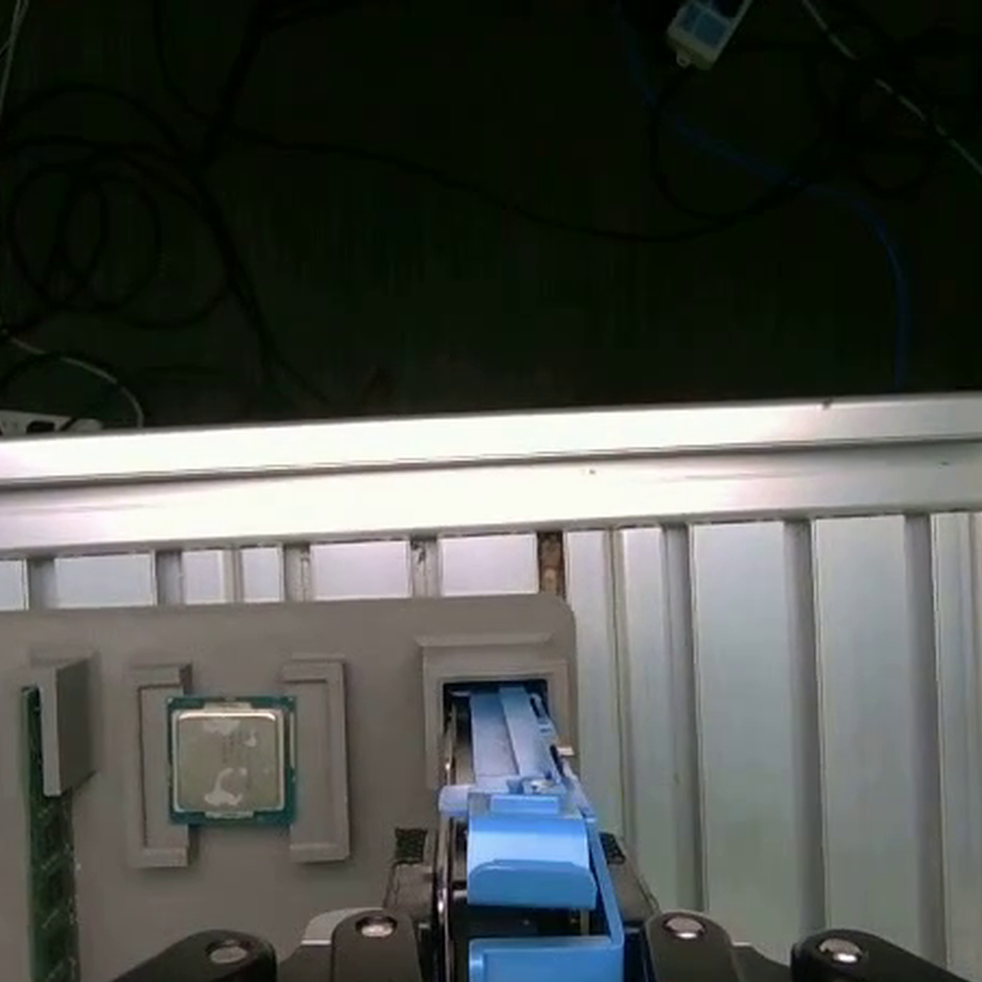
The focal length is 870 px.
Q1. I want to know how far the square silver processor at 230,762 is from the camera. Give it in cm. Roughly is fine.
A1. 25

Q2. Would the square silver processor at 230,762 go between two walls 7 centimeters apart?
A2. Yes

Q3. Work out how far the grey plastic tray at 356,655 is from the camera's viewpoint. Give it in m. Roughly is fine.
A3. 0.26

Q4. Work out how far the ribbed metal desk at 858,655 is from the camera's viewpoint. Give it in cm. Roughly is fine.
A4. 28

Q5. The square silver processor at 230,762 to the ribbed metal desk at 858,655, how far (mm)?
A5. 199

